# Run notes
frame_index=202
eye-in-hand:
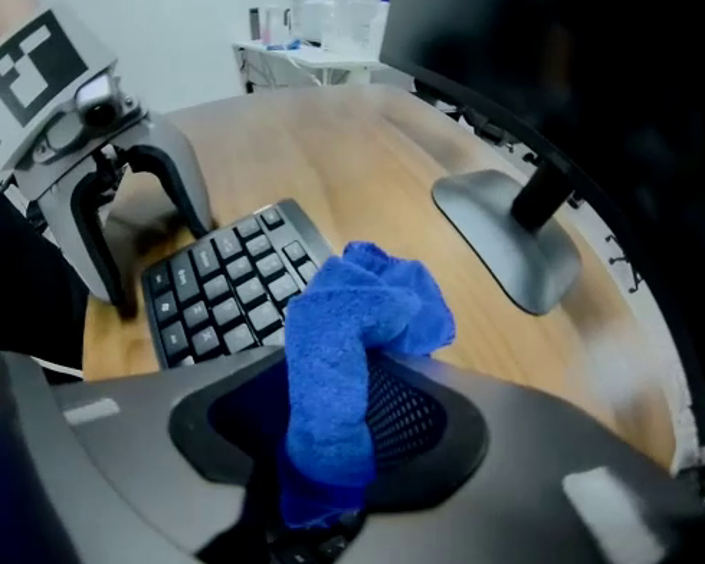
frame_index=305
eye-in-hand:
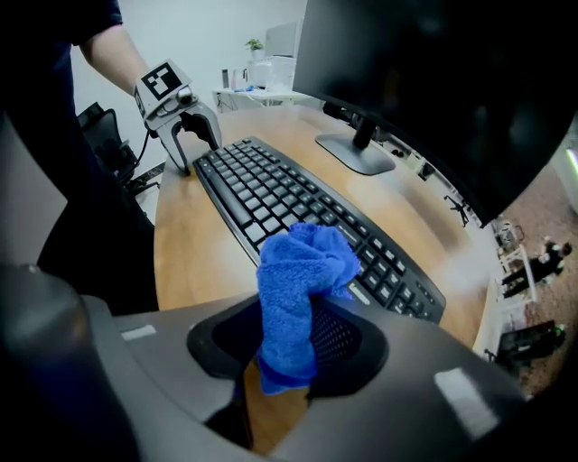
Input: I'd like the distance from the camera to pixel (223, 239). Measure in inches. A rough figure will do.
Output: 6 inches or so.
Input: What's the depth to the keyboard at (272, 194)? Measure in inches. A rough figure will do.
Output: Close to 7 inches.
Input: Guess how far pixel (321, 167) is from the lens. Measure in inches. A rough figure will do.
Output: Estimated at 10 inches.
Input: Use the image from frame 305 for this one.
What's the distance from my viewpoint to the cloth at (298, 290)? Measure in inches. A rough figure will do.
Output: Maybe 3 inches.
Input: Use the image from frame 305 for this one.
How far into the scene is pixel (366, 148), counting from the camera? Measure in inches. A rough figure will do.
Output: Close to 12 inches.
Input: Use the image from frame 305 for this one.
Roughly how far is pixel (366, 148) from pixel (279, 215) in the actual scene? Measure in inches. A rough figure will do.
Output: roughly 13 inches
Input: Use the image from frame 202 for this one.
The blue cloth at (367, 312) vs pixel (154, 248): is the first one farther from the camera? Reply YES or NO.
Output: NO.
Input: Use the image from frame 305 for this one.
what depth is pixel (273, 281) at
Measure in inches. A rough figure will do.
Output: 4 inches from the camera.
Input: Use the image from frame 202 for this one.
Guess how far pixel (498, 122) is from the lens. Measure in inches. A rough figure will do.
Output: 6 inches.
